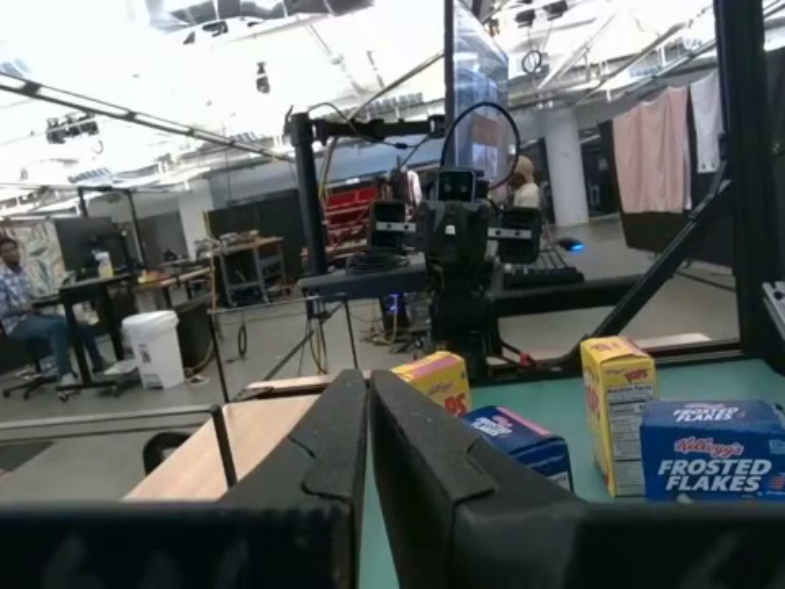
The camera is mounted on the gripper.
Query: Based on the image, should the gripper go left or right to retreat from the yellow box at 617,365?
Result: Left
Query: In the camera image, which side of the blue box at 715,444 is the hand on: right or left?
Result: Left
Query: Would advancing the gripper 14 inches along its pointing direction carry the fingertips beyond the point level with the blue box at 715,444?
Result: Yes
